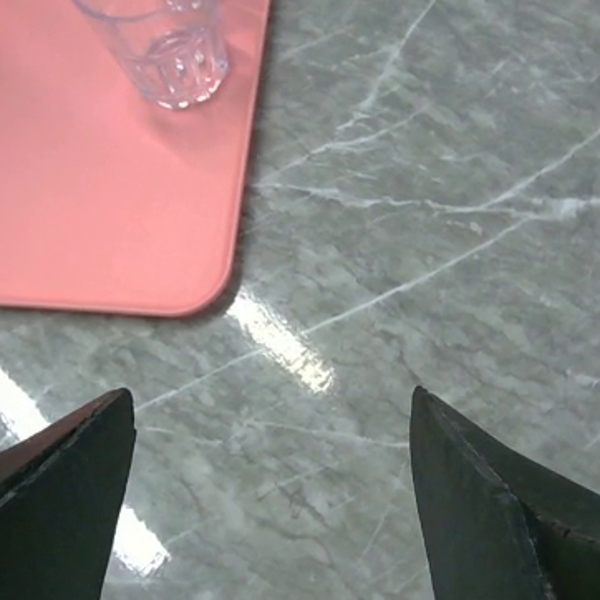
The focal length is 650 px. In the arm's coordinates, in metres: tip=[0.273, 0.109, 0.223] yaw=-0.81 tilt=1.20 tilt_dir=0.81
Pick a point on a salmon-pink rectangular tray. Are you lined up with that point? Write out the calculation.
Salmon-pink rectangular tray: pixel (73, 196)
Going straight down, the gripper lands at: (334, 487)
Gap right in the picture ~ -0.165 m
Gap up in the picture ~ 0.185 m
Picture right, in the arm's axes = (cos(yaw), sin(yaw)) = (cos(-0.81), sin(-0.81)) = (0.689, -0.724)
Picture up, in the arm's axes = (-sin(yaw), cos(yaw)) = (0.724, 0.689)
Move = gap right * picture right + gap up * picture up = -0.165 * (0.689, -0.724) + 0.185 * (0.724, 0.689) = (0.020, 0.247) m
Goal = tip + move = (0.273, 0.109) + (0.020, 0.247) = (0.293, 0.356) m
Distance to move = sqrt(0.020**2 + 0.247**2) = 0.248 m
Lined up (within 0.02 m)? 0.248 >= 0.02, so no
